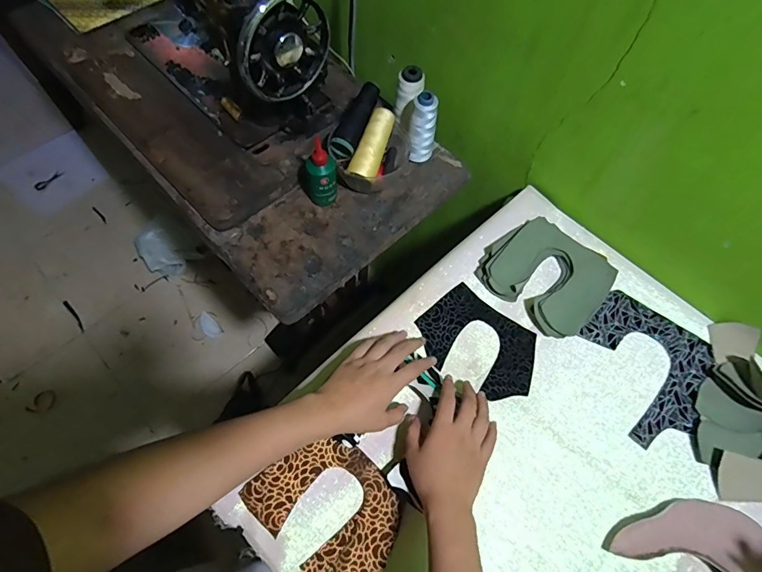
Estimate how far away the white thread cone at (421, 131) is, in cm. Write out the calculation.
Edge pixels: (426, 90), (418, 163)
Actual size ≈ 11.2 cm
Apparent size = √((426 − 418)² + (163 − 90)²) = 73 px
Focal length ≈ 430 px
Depth = focal length × actual size / apparent size = 430 × 11.2 / 73 = 66.0 cm
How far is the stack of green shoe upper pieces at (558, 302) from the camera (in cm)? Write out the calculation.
Edge pixels: (495, 240), (591, 317)
Actual size ≈ 17.1 cm
Apparent size = √((591 − 495)² + (317 − 240)²) = 123 px
Depth = focal length × actual size / apparent size = 430 × 17.1 / 123 = 59.8 cm
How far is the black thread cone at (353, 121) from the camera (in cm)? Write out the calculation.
Edge pixels: (375, 84), (334, 158)
Actual size ≈ 12.6 cm
Apparent size = √((375 − 334)² + (158 − 84)²) = 85 px
Depth = focal length × actual size / apparent size = 430 × 12.6 / 85 = 63.7 cm
